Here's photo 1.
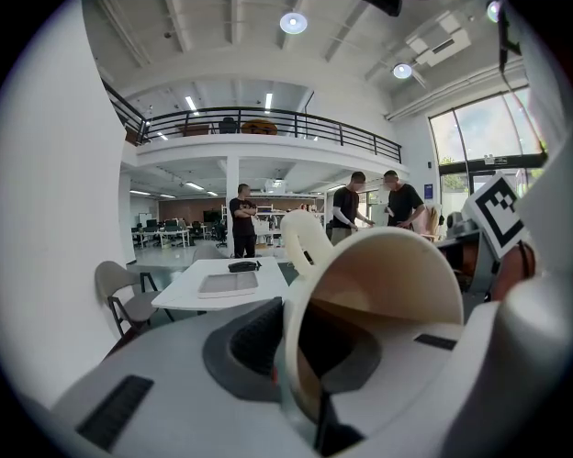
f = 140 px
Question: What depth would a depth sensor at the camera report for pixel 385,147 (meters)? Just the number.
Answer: 3.61

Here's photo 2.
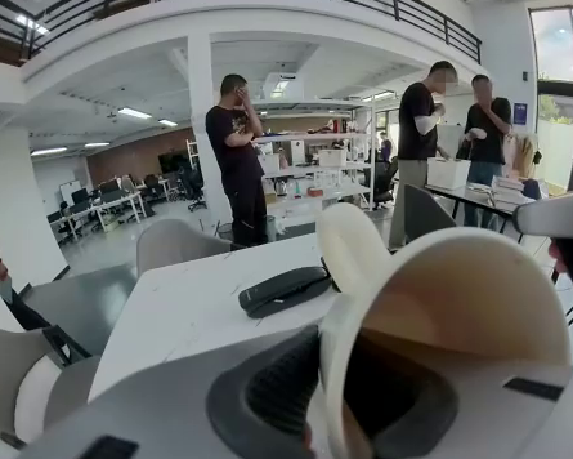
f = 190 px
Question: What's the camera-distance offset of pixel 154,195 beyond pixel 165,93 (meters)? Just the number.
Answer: 2.56

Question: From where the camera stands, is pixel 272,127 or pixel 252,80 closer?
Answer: pixel 252,80

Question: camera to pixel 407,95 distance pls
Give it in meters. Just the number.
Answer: 1.12

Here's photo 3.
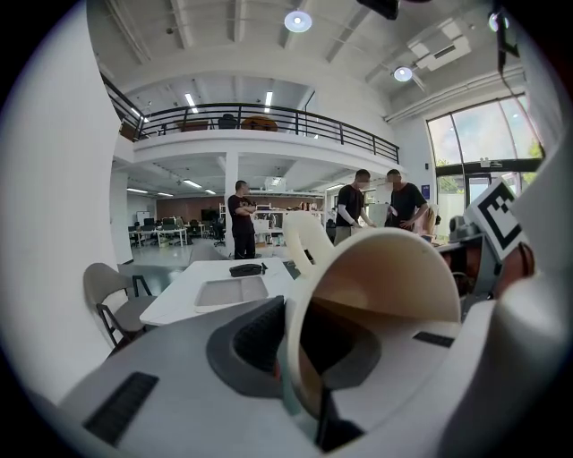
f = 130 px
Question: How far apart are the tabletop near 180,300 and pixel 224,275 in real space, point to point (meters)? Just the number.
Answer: 0.31

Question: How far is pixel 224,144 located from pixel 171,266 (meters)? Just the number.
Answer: 3.11

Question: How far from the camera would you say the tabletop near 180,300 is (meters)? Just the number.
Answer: 0.48

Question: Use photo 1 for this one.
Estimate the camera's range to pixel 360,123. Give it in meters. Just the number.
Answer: 3.44

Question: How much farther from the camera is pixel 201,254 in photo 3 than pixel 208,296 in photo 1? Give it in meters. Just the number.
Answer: 0.66

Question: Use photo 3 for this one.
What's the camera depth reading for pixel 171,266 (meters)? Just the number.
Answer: 2.70

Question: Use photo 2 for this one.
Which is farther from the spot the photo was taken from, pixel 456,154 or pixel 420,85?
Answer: pixel 456,154

